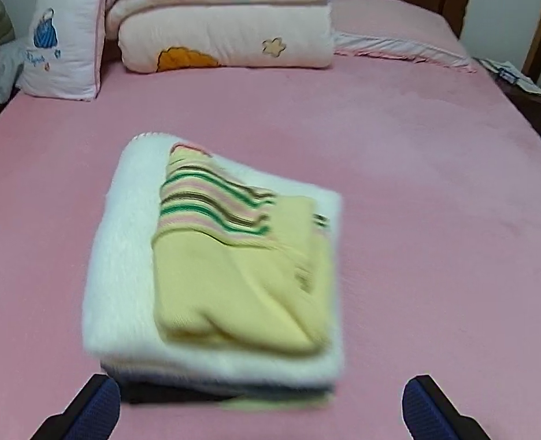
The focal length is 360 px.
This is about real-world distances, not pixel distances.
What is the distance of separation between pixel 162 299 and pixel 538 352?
0.575 meters

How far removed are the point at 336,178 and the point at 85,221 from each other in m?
0.468

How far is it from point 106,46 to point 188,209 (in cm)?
92.8

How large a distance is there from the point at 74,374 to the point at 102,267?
0.647 feet

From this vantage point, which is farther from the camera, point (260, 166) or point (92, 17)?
point (92, 17)

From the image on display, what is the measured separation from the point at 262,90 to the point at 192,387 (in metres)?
0.757

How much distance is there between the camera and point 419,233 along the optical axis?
0.589 metres

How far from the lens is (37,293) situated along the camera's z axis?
469 millimetres

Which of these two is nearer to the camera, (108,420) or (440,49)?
(108,420)

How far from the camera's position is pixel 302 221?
0.367 meters

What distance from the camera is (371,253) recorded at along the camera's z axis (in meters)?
0.553

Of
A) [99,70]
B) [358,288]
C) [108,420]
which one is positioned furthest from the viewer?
[99,70]

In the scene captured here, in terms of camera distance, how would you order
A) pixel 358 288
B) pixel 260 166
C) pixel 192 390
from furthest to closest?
pixel 260 166 → pixel 358 288 → pixel 192 390

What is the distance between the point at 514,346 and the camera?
444mm

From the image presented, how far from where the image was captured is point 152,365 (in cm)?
30.6

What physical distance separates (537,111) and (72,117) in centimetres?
187.0

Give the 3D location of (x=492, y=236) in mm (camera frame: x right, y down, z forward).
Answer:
(433, 14, 599)

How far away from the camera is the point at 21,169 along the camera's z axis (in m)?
0.678

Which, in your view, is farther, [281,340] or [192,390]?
[192,390]

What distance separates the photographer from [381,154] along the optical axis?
28.99 inches

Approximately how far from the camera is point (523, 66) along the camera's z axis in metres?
1.536

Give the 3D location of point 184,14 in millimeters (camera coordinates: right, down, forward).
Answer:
(-227, -582, 850)

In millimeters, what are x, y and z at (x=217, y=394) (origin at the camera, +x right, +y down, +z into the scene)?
(-63, 205, 384)
